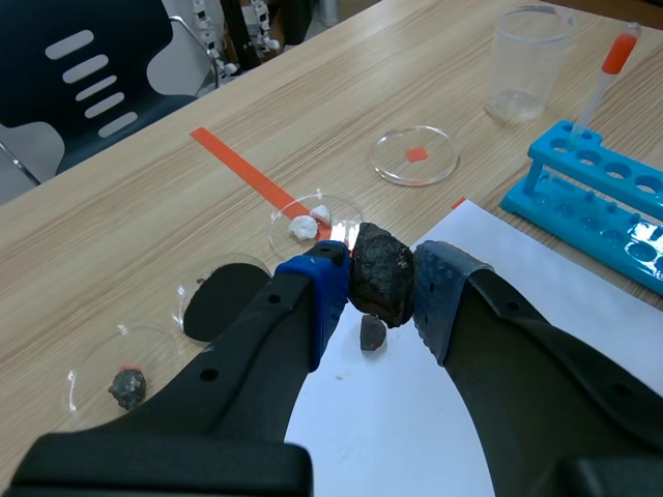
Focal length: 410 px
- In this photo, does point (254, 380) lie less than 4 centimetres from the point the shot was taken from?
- nope
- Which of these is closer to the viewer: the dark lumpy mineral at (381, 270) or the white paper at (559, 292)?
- the dark lumpy mineral
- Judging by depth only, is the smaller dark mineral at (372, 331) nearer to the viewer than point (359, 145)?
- yep
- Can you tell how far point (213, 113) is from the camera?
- around 53.1 centimetres
